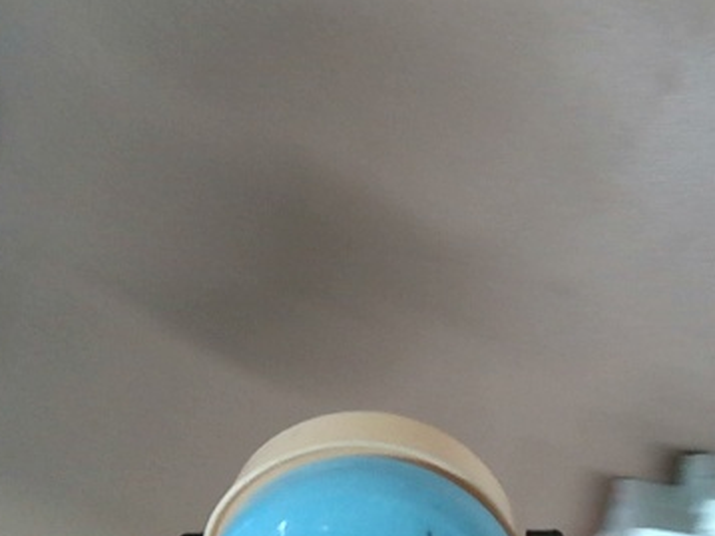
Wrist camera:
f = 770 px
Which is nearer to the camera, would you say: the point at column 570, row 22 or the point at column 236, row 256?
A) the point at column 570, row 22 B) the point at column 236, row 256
A) the point at column 570, row 22
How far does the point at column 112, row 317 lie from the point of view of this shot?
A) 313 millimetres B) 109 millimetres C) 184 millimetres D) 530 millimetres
A) 313 millimetres
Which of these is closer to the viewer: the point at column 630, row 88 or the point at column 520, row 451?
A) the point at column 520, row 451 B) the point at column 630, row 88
B) the point at column 630, row 88
